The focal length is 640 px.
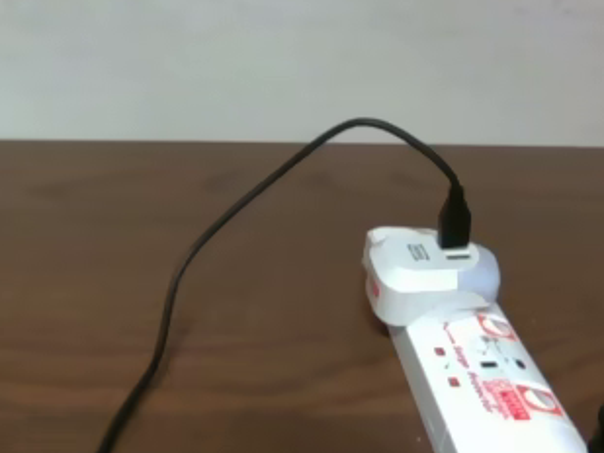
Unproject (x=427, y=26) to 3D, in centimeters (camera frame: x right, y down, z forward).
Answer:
(11.2, -18.2, 58.8)

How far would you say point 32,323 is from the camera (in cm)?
36.4

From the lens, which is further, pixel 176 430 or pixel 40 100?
pixel 40 100

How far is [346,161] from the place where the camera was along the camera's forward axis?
0.59m

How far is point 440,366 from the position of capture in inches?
12.84

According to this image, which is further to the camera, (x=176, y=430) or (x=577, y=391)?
(x=577, y=391)

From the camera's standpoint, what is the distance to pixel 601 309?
1.378ft

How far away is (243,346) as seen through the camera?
36.2cm

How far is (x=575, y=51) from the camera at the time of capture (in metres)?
0.62

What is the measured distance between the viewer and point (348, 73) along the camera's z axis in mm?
600

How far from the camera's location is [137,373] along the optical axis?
336mm

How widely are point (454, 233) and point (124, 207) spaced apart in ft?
0.86

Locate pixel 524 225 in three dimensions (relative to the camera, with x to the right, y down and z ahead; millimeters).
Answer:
(174, -1, 512)

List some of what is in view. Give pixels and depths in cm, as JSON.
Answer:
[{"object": "pale wall", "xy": [227, 6], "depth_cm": 55.6}, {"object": "socket", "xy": [489, 399], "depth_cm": 30.7}]

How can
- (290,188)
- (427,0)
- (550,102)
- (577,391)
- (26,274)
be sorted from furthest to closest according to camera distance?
(550,102)
(427,0)
(290,188)
(26,274)
(577,391)

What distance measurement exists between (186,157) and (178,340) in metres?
0.26

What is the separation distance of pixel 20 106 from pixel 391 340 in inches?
16.19

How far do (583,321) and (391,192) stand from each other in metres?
0.19
